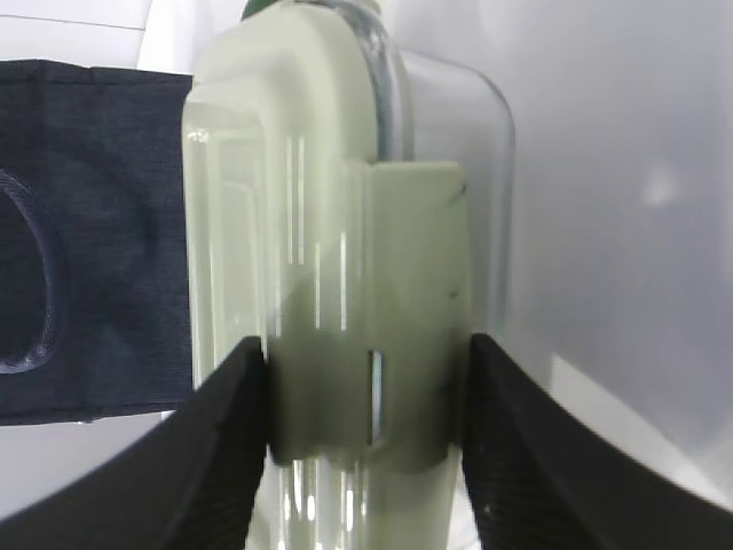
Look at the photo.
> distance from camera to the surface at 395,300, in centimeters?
Its depth is about 9.7 cm.
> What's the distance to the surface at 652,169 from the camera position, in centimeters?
That's 10.5 cm.
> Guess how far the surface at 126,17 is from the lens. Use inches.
Roughly 29.2 in.
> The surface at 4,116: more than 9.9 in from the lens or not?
yes
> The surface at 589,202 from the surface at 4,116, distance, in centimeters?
Best guess: 38.0 cm.
